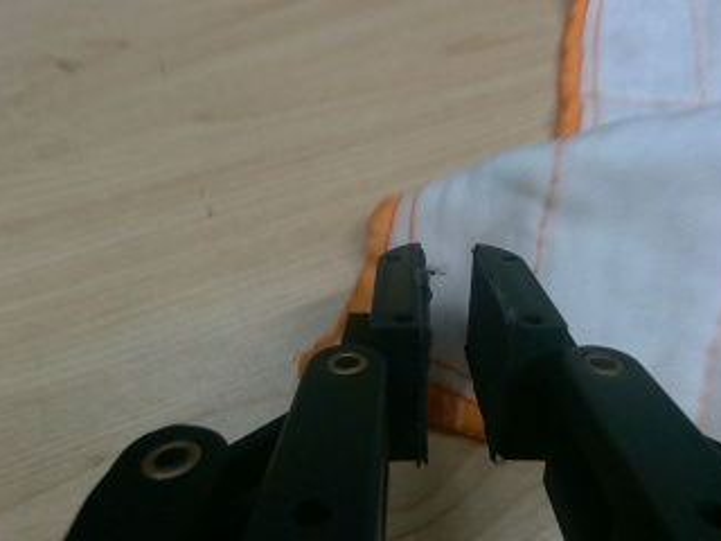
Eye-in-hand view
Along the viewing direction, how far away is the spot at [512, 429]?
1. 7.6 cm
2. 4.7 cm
1. 7.6 cm

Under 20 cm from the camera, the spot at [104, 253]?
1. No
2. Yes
2. Yes

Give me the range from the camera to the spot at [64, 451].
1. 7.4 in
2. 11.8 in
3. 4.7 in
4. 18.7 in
3. 4.7 in

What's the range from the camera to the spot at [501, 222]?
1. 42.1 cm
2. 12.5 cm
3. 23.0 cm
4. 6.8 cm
2. 12.5 cm

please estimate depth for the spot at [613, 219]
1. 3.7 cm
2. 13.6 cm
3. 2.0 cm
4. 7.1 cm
2. 13.6 cm

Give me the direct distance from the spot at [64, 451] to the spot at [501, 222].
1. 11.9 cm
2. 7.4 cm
1. 11.9 cm

